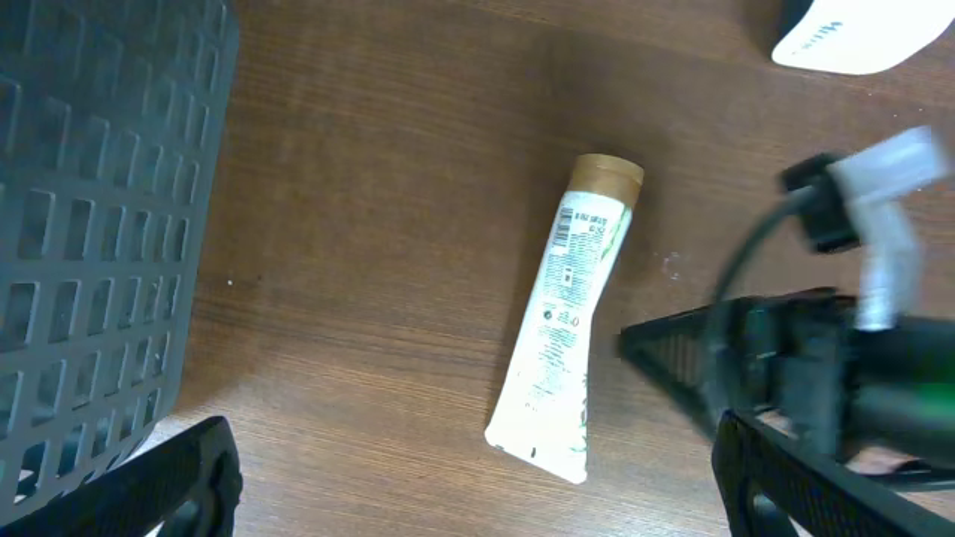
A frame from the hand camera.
Query: How much lateral travel brings the tool tip in line with the white tan-capped plastic tube at column 539, row 419?
a: 4.1 cm to the left
b: 4.1 cm to the right
Result: b
Query: Would the gripper still be short of the white tan-capped plastic tube at column 539, row 419 after advancing 12 cm in the direction it points?
a: No
b: Yes
Result: b
